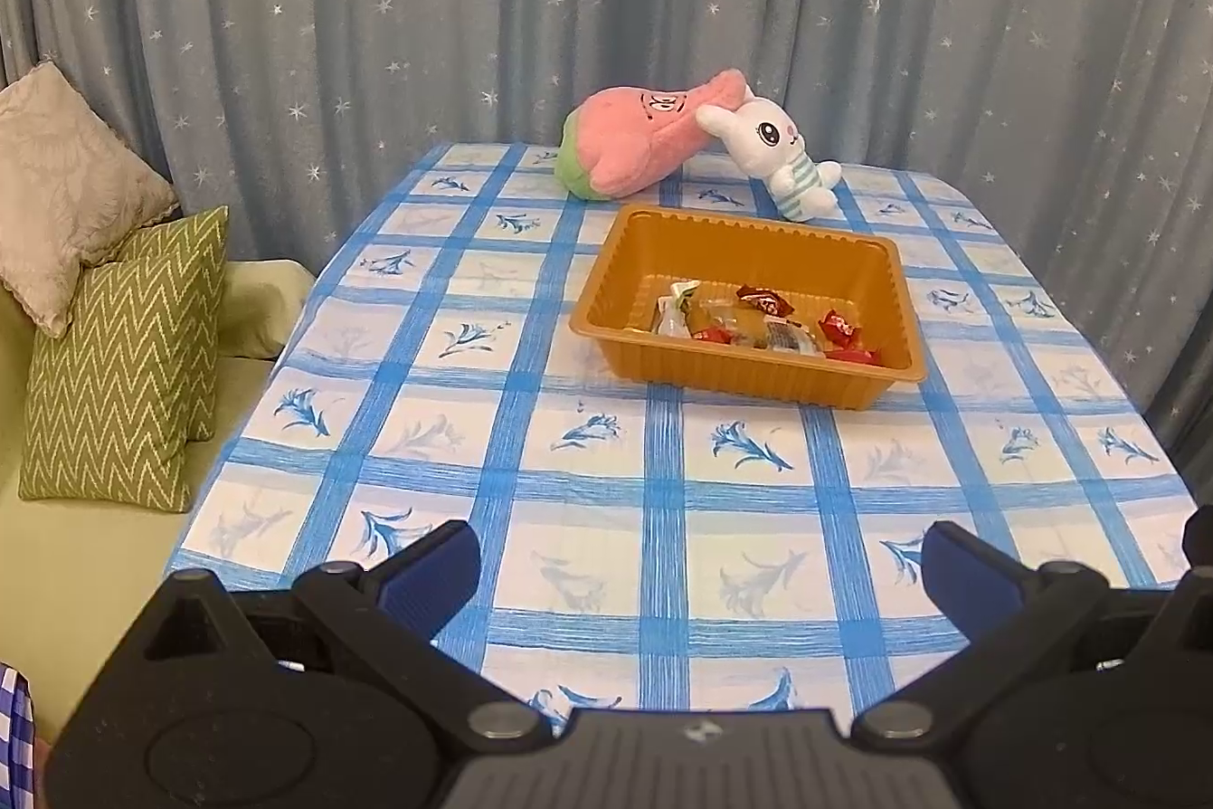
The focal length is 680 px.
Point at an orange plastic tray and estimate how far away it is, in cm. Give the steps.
Position in the image: (620, 275)
Endpoints: (584, 285), (917, 330)
Size in the image = √((917 - 584)² + (330 - 285)²) = 336 px
Real size ≈ 27.6 cm
Distance = focal length · real size / size in the image = 680 · 27.6 / 336 = 55.9 cm
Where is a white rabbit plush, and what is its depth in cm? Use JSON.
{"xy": [773, 153], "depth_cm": 75.0}
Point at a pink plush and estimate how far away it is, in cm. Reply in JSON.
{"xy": [643, 139], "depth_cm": 75.3}
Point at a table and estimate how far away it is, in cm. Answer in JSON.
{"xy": [584, 506], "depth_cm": 44.5}
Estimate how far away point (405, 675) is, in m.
0.065
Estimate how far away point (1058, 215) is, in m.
1.161
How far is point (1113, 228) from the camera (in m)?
1.176
